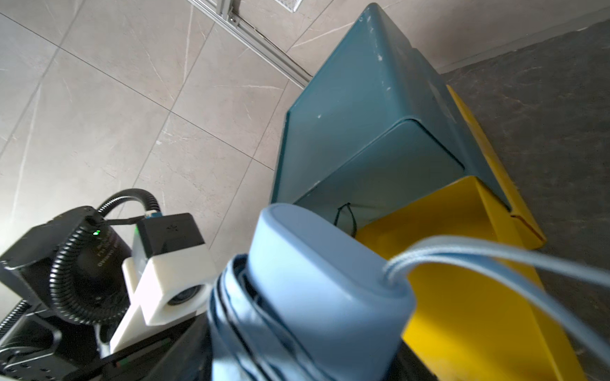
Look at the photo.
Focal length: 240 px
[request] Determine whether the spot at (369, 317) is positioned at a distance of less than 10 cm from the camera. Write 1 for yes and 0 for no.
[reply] 1
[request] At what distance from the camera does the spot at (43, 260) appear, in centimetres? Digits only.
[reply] 13.7
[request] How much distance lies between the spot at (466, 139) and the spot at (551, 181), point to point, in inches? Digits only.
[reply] 5.1
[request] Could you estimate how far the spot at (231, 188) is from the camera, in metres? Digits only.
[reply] 0.704
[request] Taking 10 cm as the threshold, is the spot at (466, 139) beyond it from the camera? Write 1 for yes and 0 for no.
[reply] 1
